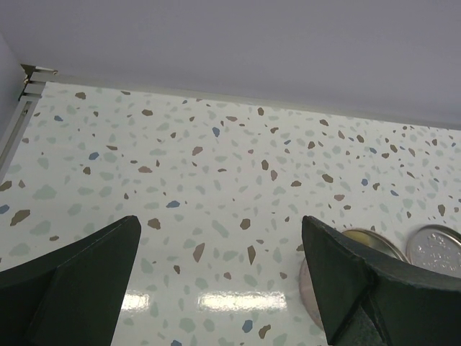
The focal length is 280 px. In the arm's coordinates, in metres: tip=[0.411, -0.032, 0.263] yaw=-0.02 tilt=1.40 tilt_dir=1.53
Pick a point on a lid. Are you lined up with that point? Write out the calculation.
Lid: at (369, 238)
Going straight down, the gripper lands at: (194, 295)
Gap right in the image ≈ 0.237 m
Gap up in the image ≈ 0.074 m
Image right, in the arm's axes = (cos(yaw), sin(yaw)) = (cos(-0.02), sin(-0.02)) = (1.000, -0.020)
Image up, in the arm's axes = (-sin(yaw), cos(yaw)) = (0.020, 1.000)
Move = gap right × image right + gap up × image up = 0.237 × (1.000, -0.020) + 0.074 × (0.020, 1.000) = (0.238, 0.069) m
New position = tip + move = (0.411, -0.032) + (0.238, 0.069) = (0.649, 0.037) m
Length of the move = √(0.238² + 0.069²) = 0.248 m
Lined up (within 0.02 m)? 0.248 ≥ 0.02, so no
